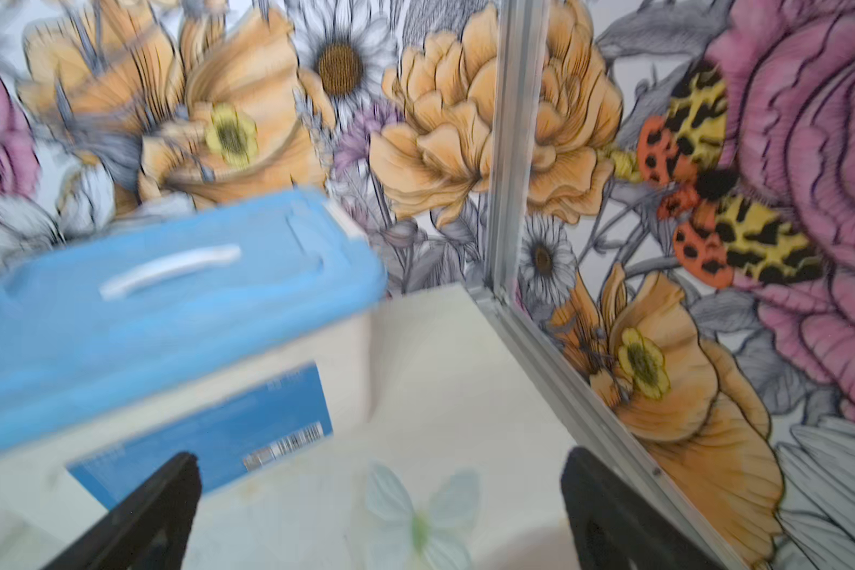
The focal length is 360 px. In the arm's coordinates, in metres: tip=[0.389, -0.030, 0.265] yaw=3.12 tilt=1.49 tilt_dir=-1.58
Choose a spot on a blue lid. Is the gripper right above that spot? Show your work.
Blue lid: pixel (88, 334)
Going straight down, the gripper lands: below the picture
Error right in the picture ≈ -0.209 m
Error up in the picture ≈ 0.133 m
Picture right, in the arm's axes = (cos(yaw), sin(yaw)) = (cos(3.12), sin(3.12)) = (-1.000, 0.022)
Picture up, in the arm's axes = (-sin(yaw), cos(yaw)) = (-0.022, -1.000)
Move = error right * picture right + error up * picture up = -0.209 * (-1.000, 0.022) + 0.133 * (-0.022, -1.000) = (0.206, -0.138) m
Target = tip + move = (0.389, -0.030) + (0.206, -0.138) = (0.595, -0.168) m
Distance to move = sqrt(0.206^2 + (-0.138)^2) = 0.248 m
Lined up (within 0.02 m)? 0.248 >= 0.02, so no
